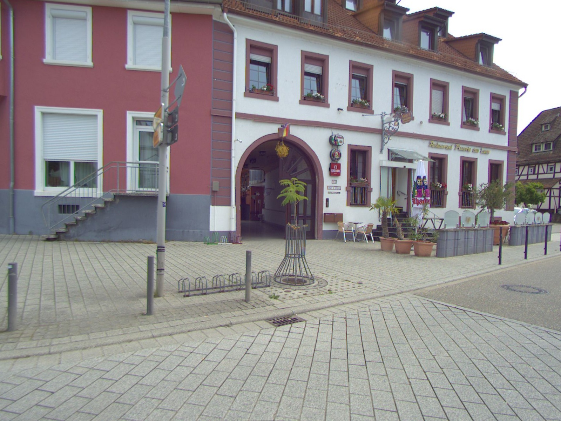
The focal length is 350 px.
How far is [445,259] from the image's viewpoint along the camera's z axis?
977 centimetres

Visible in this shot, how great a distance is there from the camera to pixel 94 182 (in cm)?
1134

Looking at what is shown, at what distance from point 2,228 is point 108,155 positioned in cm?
410

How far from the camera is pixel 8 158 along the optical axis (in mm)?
10831

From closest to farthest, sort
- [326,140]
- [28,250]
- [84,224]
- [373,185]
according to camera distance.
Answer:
[28,250] < [84,224] < [326,140] < [373,185]

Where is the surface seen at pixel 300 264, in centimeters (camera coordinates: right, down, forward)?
(47, 124, 822)

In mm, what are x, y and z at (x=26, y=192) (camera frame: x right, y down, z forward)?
(-8333, -573, 11024)

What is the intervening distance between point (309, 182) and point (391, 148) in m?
4.34

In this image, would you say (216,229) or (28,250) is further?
(216,229)

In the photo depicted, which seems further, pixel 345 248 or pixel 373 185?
pixel 373 185

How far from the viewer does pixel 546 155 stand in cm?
3802

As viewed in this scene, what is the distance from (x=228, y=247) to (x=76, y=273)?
458cm

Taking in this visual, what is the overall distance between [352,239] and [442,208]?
6.23m

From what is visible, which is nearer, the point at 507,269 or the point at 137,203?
the point at 507,269

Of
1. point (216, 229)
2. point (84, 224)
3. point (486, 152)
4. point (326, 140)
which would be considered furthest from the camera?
point (486, 152)

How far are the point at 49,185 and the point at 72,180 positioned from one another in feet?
2.41

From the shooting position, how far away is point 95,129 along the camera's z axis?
445 inches

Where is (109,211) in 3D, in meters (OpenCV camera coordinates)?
(-5.29, 0.02, 10.45)

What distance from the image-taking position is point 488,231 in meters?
12.7

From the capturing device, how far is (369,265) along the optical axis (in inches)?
337

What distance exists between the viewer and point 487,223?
1485 cm

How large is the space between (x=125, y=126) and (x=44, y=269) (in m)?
6.27

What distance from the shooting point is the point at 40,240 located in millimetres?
9613
